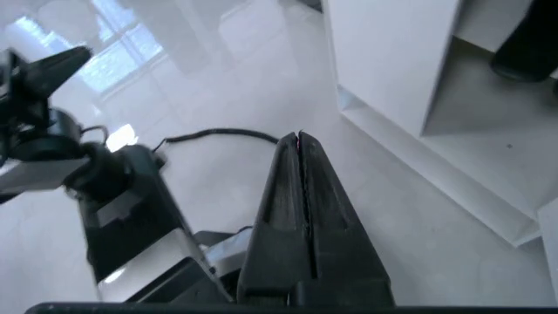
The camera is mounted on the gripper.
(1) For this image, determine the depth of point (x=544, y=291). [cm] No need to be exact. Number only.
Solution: 57
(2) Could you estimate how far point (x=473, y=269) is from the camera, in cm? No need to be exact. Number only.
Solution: 63
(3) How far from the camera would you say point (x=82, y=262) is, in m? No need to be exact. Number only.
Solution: 0.94
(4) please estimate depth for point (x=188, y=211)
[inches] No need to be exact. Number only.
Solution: 37
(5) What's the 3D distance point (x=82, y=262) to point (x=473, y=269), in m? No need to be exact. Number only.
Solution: 1.13
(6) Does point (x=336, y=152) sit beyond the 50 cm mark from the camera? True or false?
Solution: True.
